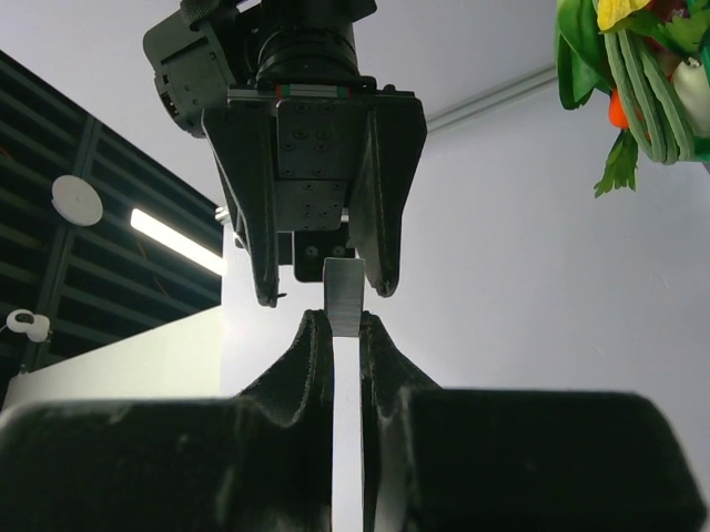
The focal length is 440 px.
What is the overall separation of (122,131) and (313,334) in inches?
34.68

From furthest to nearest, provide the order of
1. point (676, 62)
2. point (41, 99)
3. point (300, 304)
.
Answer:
1. point (41, 99)
2. point (300, 304)
3. point (676, 62)

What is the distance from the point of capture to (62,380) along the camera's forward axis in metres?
1.47

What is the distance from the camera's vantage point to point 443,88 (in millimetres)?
810

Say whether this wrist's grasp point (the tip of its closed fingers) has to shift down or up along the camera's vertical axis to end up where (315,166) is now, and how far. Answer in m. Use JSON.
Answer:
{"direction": "up", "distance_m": 0.066}

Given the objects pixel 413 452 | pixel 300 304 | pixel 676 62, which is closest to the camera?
pixel 413 452

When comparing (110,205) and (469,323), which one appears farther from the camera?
(110,205)

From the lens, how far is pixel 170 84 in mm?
262

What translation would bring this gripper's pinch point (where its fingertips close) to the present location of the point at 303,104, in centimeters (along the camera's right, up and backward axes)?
(-1.7, 8.3, -2.2)

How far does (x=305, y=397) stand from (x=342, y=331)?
0.191 feet

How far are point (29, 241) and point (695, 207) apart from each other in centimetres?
219.6

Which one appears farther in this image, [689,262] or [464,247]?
[464,247]

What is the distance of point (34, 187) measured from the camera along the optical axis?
1.83 meters

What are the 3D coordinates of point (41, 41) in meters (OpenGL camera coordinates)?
(-0.491, 0.355, -0.674)

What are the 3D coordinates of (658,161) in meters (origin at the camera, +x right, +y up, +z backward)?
(0.335, 0.119, -0.478)

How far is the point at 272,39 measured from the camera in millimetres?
233

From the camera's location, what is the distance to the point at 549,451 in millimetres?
32

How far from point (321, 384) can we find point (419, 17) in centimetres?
74.3

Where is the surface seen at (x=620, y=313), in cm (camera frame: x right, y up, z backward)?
(37.8, -6.4, -61.7)

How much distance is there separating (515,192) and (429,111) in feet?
0.79

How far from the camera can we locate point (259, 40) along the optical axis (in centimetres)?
24.9

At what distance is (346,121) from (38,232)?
6.964 ft

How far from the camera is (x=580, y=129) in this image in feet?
2.48

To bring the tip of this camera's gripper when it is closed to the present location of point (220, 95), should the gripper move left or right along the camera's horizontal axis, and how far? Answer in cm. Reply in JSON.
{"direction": "left", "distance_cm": 7.8}

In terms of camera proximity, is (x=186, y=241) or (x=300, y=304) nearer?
(x=300, y=304)

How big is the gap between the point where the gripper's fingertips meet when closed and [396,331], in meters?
0.62

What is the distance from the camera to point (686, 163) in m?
0.66
